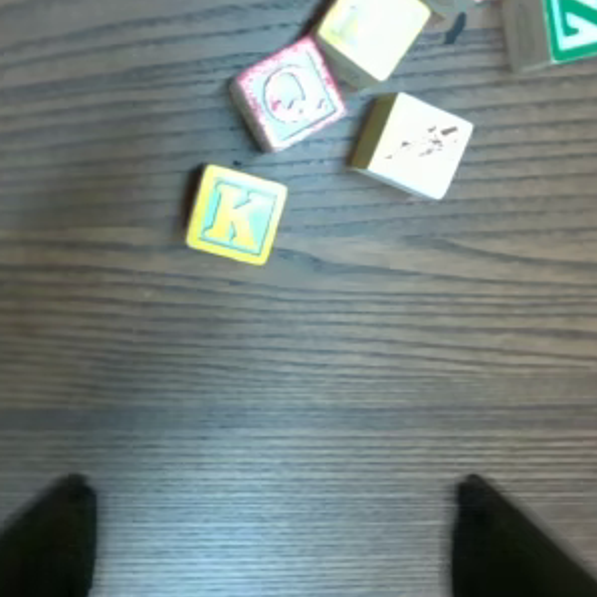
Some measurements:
Q: Estimate the yellow block at (242, 200)'s real width, not how big it looks in the image.
a: 8 mm
b: 15 mm
c: 29 mm
A: c
Q: What's the distance from my viewpoint to the yellow block at (242, 200)?
a: 123 mm
b: 419 mm
c: 227 mm
d: 773 mm
A: c
